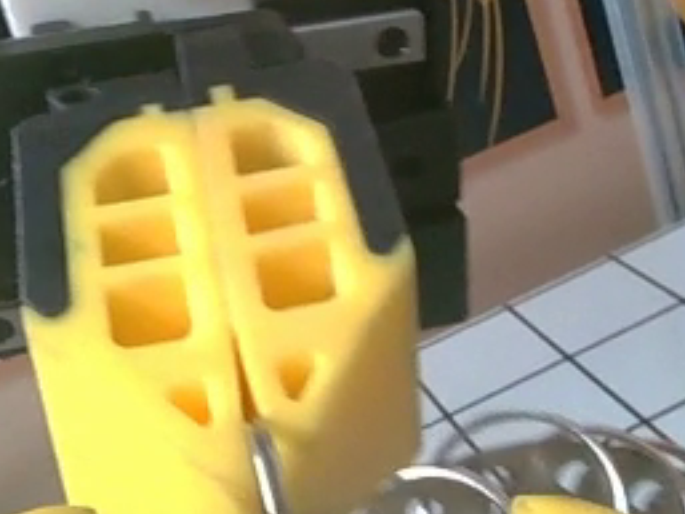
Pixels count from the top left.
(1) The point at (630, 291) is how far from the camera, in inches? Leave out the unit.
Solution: 33.2
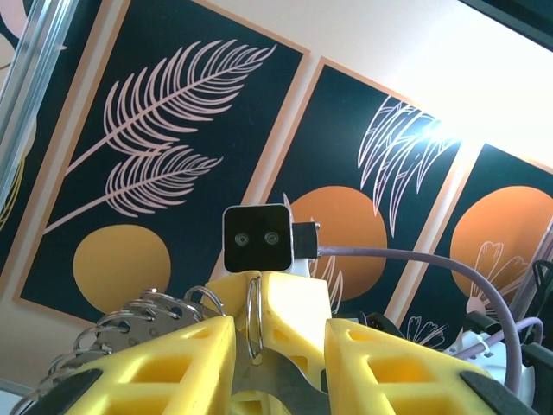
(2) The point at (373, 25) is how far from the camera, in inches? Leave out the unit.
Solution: 24.3
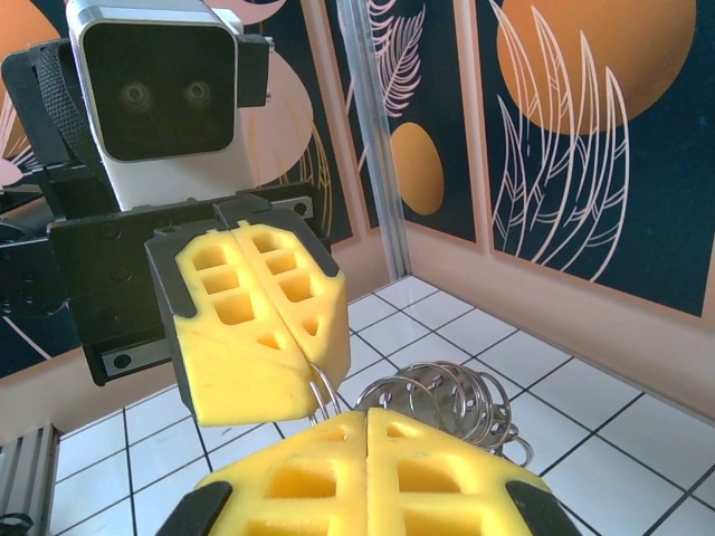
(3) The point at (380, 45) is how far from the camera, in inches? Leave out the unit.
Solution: 30.8
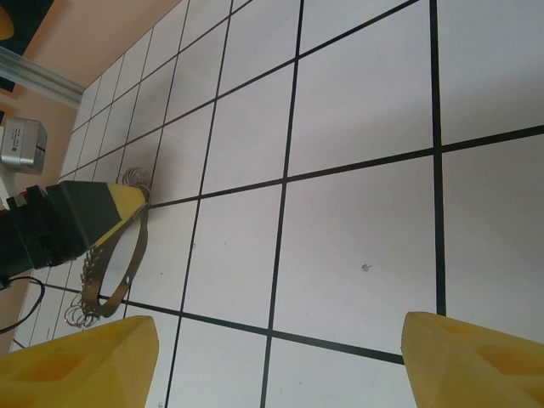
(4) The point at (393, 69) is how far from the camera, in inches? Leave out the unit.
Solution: 7.7
